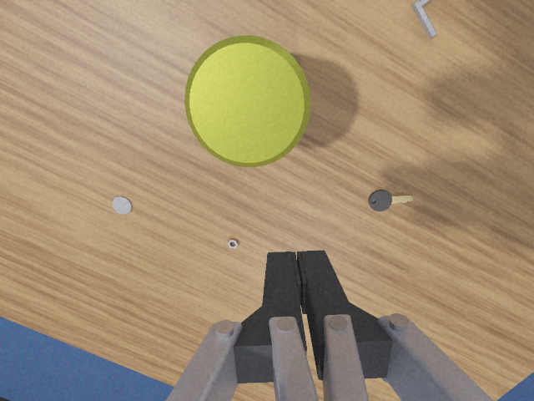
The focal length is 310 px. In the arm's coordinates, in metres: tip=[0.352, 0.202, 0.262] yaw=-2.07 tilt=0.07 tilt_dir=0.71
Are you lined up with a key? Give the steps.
Key: pixel (385, 200)
Going straight down, the gripper lands at: (289, 146)
Error right in the image ≈ 0.095 m
Error up in the image ≈ -0.055 m
Image right, in the arm's axes = (cos(yaw), sin(yaw)) = (cos(-2.07), sin(-2.07)) = (-0.479, -0.878)
Image up, in the arm's axes = (-sin(yaw), cos(yaw)) = (0.878, -0.479)
Move = error right × image right + error up × image up = 0.095 × (-0.479, -0.878) + (-0.055) × (0.878, -0.479) = (-0.094, -0.057) m
Goal = tip + move = (0.352, 0.202) + (-0.094, -0.057) = (0.258, 0.145) m
Distance to move = √((-0.094)² + (-0.057)²) = 0.110 m
Lined up (within 0.02 m)? 0.110 ≥ 0.02, so no
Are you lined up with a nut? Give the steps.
Nut: pixel (231, 245)
Going straight down, the gripper lands at: (289, 146)
Error right in the image ≈ -0.062 m
Error up in the image ≈ -0.107 m
Image right, in the arm's axes = (cos(yaw), sin(yaw)) = (cos(-2.07), sin(-2.07)) = (-0.479, -0.878)
Image up, in the arm's axes = (-sin(yaw), cos(yaw)) = (0.878, -0.479)
Move = error right × image right + error up × image up = -0.062 × (-0.479, -0.878) + (-0.107) × (0.878, -0.479) = (-0.064, 0.106) m
Goal = tip + move = (0.352, 0.202) + (-0.064, 0.106) = (0.288, 0.308) m
Distance to move = √((-0.064)² + 0.106²) = 0.124 m
Lined up (within 0.02 m)? 0.124 ≥ 0.02, so no
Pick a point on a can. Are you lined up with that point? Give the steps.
Can: pixel (247, 101)
Going straight down, the gripper lands at: (289, 146)
Error right in the image ≈ -0.024 m
Error up in the image ≈ 0.051 m
Image right, in the arm's axes = (cos(yaw), sin(yaw)) = (cos(-2.07), sin(-2.07)) = (-0.479, -0.878)
Image up, in the arm's axes = (-sin(yaw), cos(yaw)) = (0.878, -0.479)
Move = error right × image right + error up × image up = -0.024 × (-0.479, -0.878) + 0.051 × (0.878, -0.479) = (0.056, -0.003) m
Goal = tip + move = (0.352, 0.202) + (0.056, -0.003) = (0.408, 0.199) m
Distance to move = √(0.056² + (-0.003)²) = 0.056 m
Lined up (within 0.02 m)? 0.056 ≥ 0.02, so no
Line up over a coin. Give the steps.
Coin: pixel (122, 205)
Going straight down, the gripper lands at: (289, 146)
Error right in the image ≈ -0.174 m
Error up in the image ≈ -0.059 m
Image right, in the arm's axes = (cos(yaw), sin(yaw)) = (cos(-2.07), sin(-2.07)) = (-0.479, -0.878)
Image up, in the arm's axes = (-sin(yaw), cos(yaw)) = (0.878, -0.479)
Move = error right × image right + error up × image up = -0.174 × (-0.479, -0.878) + (-0.059) × (0.878, -0.479) = (0.032, 0.181) m
Goal = tip + move = (0.352, 0.202) + (0.032, 0.181) = (0.384, 0.383) m
Distance to move = √(0.032² + 0.181²) = 0.184 m
Lined up to begin with (within 0.02 m)? 0.184 ≥ 0.02, so no
